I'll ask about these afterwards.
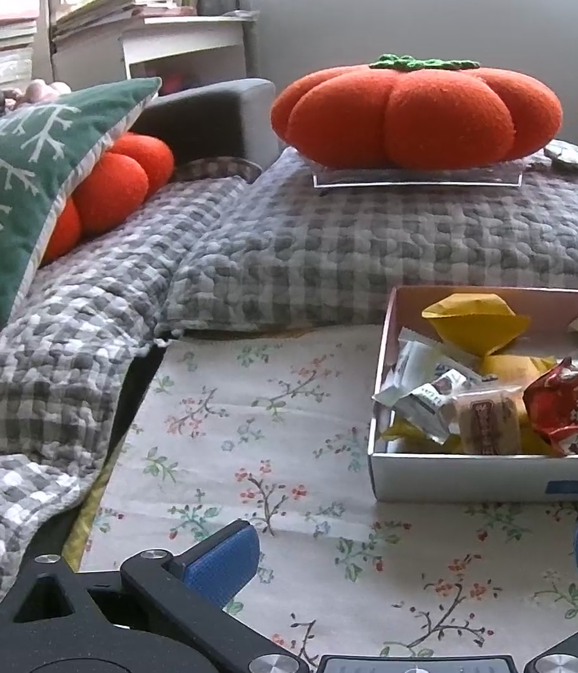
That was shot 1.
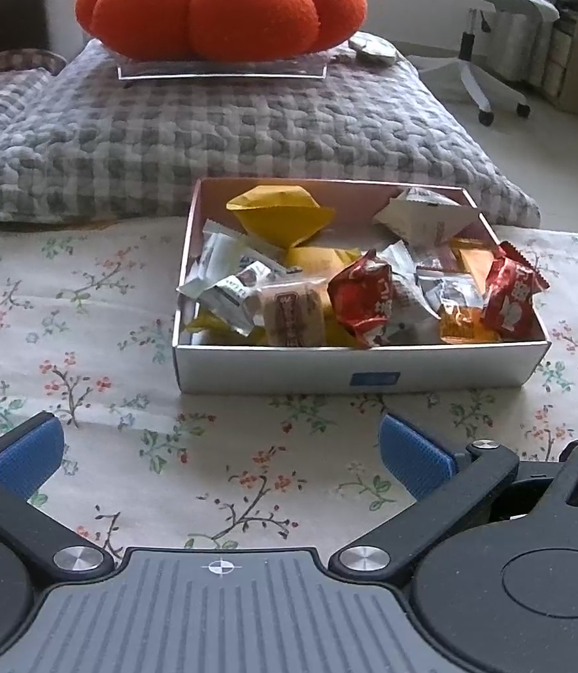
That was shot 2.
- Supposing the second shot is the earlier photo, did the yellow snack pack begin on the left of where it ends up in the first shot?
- Yes
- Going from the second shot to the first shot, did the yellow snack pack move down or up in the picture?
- Down
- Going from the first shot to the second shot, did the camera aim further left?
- No
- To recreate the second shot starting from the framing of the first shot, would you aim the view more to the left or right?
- Right
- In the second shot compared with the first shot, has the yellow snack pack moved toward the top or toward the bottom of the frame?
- Toward the top
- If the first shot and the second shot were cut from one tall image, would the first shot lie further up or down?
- Up
